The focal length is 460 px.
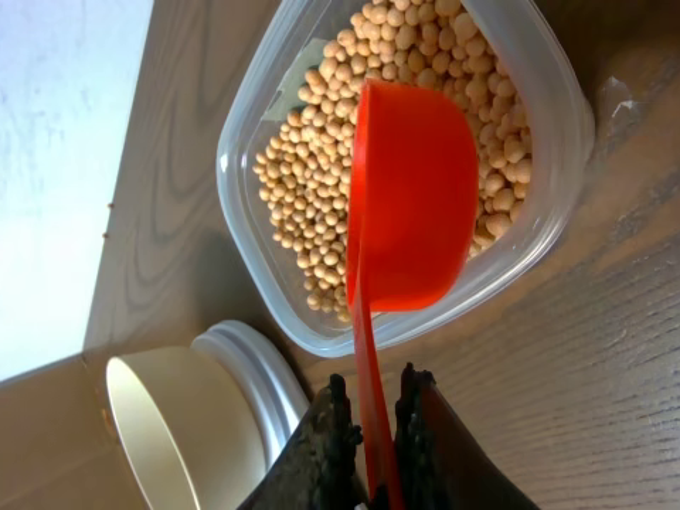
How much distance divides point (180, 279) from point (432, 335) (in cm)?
32.8

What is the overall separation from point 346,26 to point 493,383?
0.572 ft

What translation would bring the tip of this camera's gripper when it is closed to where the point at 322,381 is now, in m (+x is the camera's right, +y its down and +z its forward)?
(-0.017, 0.059, 0.245)

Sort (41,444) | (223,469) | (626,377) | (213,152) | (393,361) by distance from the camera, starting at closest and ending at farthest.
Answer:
(626,377) < (393,361) < (223,469) < (213,152) < (41,444)

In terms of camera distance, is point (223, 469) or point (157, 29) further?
point (157, 29)

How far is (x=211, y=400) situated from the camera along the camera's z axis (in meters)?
0.325

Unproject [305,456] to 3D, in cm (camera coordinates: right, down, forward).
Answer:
(-0.5, 3.1, 7.0)

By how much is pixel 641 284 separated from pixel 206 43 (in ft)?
1.037

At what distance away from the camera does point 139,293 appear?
2.026 feet

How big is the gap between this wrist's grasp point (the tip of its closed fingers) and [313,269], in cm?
12.5

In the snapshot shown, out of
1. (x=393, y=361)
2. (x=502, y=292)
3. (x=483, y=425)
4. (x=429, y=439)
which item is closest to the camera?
(x=429, y=439)

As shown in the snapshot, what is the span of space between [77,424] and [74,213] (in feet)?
2.069

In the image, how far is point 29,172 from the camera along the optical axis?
1.561ft

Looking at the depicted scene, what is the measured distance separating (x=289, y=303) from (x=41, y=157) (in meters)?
0.391

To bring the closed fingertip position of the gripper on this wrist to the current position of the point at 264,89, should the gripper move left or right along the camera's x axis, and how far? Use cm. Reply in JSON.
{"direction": "left", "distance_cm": 3.5}

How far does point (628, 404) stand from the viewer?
6.99 inches

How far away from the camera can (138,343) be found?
2.257 ft

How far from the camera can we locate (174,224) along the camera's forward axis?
1.524 feet

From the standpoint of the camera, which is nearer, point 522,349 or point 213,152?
point 522,349

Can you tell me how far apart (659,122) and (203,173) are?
0.332 m

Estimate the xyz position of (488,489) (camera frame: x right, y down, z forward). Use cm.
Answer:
(1.8, 2.9, 5.5)

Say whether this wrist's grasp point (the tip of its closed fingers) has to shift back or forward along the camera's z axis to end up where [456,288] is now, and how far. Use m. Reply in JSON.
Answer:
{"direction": "forward", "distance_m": 0.045}

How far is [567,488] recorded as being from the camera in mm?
208

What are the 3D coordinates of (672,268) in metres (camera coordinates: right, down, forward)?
(0.116, 0.005, 0.154)

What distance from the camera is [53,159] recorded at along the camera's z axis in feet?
1.564

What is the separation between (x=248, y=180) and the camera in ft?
0.730

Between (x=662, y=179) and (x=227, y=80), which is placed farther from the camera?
(x=227, y=80)
